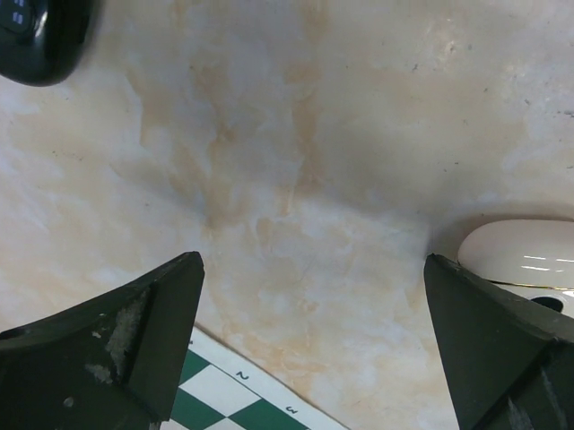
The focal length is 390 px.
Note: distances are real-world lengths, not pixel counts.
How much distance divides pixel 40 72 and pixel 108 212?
66mm

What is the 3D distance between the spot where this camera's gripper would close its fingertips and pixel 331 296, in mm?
31

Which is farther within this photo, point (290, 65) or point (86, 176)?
point (86, 176)

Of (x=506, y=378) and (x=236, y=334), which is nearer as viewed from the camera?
(x=506, y=378)

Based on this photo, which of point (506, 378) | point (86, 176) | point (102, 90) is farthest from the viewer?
point (86, 176)

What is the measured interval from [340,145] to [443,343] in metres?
0.075

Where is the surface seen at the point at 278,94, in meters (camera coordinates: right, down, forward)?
(-0.003, -0.040, 0.128)

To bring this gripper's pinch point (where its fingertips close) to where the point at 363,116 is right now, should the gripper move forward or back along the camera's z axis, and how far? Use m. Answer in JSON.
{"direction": "back", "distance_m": 0.023}

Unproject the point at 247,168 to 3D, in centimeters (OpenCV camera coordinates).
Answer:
(-1.5, -1.7, 14.6)

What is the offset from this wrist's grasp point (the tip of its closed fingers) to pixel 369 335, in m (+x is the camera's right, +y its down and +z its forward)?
(0.030, 0.038, 0.032)

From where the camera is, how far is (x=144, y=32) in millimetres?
127

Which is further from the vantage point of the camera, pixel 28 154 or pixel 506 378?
pixel 28 154

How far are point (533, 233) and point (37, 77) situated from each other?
165 mm

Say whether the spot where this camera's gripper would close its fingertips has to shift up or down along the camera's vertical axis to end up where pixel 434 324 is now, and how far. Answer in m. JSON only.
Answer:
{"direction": "down", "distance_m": 0.020}

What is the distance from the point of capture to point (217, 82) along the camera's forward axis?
0.131 meters

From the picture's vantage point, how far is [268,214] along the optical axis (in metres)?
0.155

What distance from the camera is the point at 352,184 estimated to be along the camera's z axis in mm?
141

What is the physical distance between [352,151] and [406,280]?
2.43 inches

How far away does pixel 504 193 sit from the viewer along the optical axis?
13.0 centimetres

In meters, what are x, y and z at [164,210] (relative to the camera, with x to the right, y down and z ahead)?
(-0.051, -0.002, 0.166)

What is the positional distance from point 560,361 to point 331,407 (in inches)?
6.97

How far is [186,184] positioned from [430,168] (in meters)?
0.092

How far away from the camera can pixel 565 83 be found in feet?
0.354

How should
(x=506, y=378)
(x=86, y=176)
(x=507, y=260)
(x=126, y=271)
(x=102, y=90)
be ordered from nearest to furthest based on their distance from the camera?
(x=506, y=378) → (x=507, y=260) → (x=102, y=90) → (x=86, y=176) → (x=126, y=271)

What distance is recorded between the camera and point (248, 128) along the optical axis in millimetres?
137

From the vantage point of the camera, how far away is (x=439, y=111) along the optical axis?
0.120m

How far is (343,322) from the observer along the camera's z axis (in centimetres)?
18.0
